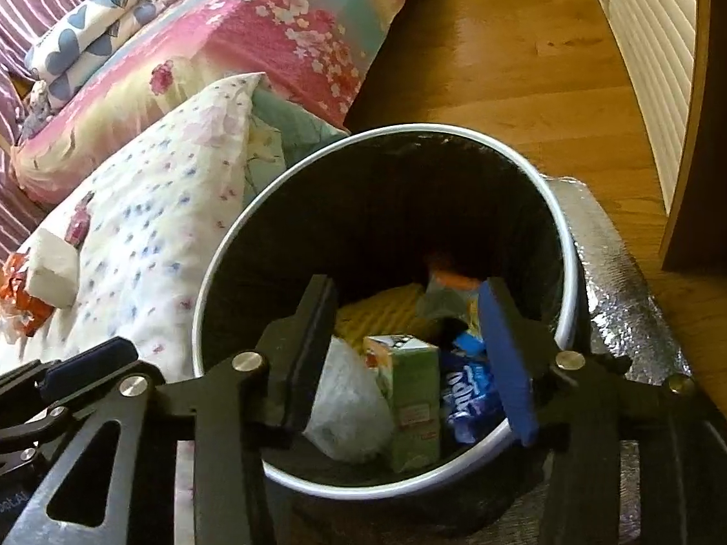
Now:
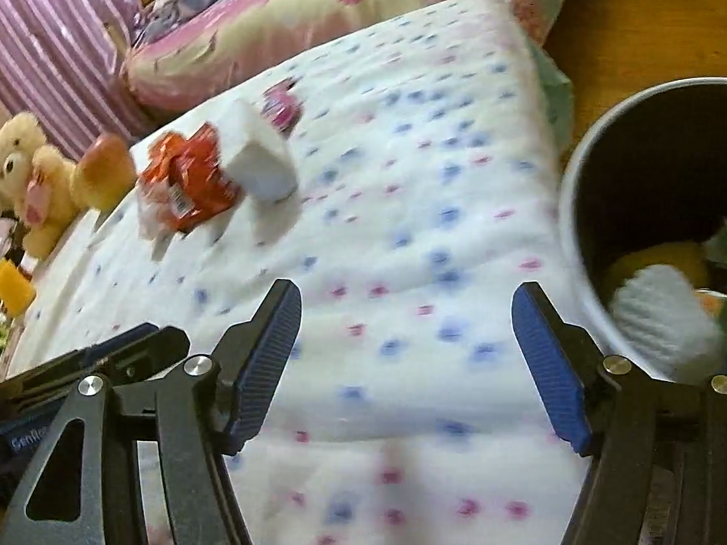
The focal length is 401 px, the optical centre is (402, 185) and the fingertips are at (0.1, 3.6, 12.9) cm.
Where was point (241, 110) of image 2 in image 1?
[42, 236]
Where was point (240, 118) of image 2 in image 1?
[37, 245]
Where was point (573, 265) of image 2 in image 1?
[195, 345]
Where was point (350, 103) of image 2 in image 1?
[110, 217]
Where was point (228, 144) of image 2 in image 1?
[29, 269]
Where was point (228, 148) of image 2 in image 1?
[29, 272]
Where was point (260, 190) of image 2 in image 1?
[53, 301]
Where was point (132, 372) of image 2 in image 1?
out of view
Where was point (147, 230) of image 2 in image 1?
[10, 338]
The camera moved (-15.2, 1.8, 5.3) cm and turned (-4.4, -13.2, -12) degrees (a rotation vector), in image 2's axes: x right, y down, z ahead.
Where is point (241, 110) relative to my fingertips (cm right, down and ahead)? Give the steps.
Match in image 1: (42, 236)
Lens distortion: too large to triangulate
Depth ≈ 25.9 cm
Right of the camera ≈ -11.2 cm
Down from the camera ≈ -5.2 cm
From the fingertips = (right, down, depth) - fingertips = (-11.2, -5.2, 25.9) - (0.1, 3.6, 12.9) = (-11.3, -8.8, 13.0) cm
If I closed now, would that point be between the fingertips? no
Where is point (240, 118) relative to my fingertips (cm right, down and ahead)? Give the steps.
Match in image 1: (37, 245)
Lens distortion: too large to triangulate
Depth ≈ 24.6 cm
Right of the camera ≈ -10.7 cm
Down from the camera ≈ -4.4 cm
From the fingertips = (right, down, depth) - fingertips = (-10.7, -4.4, 24.6) - (0.1, 3.6, 12.9) = (-10.8, -8.0, 11.7) cm
If I closed now, would that point be between the fingertips? no
